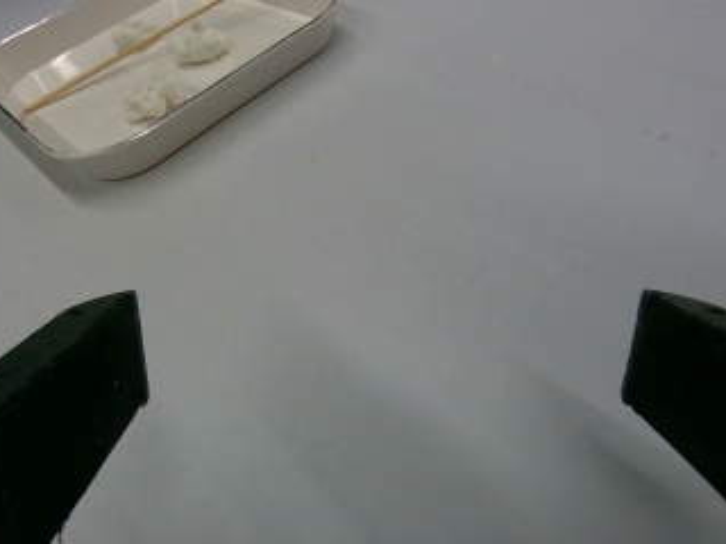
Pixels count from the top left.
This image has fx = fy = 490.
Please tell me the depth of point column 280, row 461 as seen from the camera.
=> Close to 11.4 cm.
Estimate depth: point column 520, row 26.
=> Roughly 21.9 cm.
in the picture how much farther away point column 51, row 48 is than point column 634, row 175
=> It's 10.6 cm deeper.
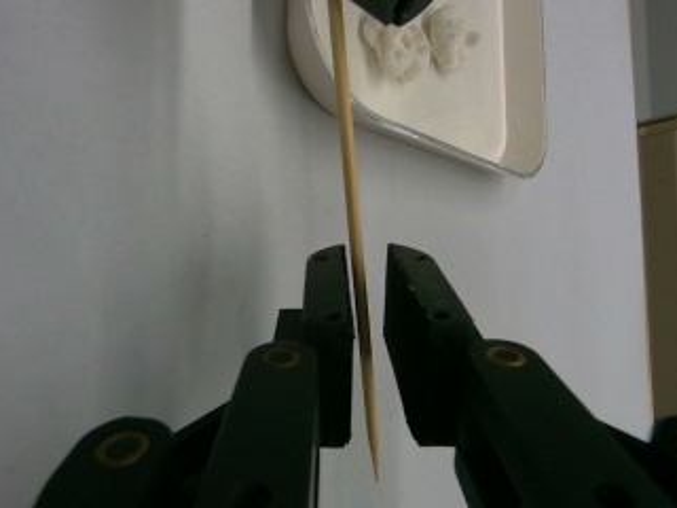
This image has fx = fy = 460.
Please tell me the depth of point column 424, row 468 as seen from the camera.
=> Close to 16.9 cm.
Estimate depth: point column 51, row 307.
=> Roughly 9.1 cm.
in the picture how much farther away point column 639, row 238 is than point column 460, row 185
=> It's 18.6 cm deeper.
